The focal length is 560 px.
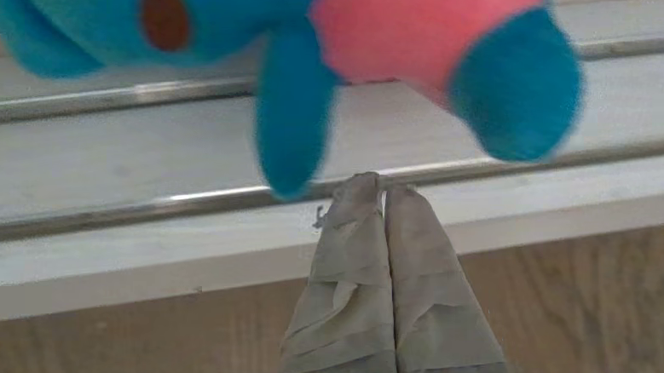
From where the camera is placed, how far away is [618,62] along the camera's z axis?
217mm

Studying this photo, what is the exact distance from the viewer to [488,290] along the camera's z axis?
0.271m

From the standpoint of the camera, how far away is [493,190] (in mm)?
211

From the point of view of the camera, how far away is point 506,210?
0.213m

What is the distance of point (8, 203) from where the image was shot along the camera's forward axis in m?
0.176

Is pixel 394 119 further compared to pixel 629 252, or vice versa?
pixel 629 252

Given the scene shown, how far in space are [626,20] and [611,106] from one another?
33 mm

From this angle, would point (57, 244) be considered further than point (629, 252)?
No

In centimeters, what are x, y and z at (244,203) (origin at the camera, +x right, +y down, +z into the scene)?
(-3.1, 0.6, 19.4)

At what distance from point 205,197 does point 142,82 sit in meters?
0.044

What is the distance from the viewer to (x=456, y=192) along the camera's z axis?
0.683 ft

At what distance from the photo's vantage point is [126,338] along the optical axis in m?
0.239

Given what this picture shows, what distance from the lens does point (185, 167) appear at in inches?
7.40

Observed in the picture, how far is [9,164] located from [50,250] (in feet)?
0.099

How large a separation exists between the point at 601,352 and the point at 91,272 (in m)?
0.247

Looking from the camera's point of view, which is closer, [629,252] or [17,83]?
[17,83]

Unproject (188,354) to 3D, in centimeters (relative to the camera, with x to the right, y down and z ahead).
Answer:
(-6.5, 7.6, 24.4)

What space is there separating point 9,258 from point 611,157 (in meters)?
0.221

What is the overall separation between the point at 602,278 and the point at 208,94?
217 mm

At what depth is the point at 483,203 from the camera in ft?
0.690

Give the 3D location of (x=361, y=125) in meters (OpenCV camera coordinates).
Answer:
(0.010, -0.022, 0.200)
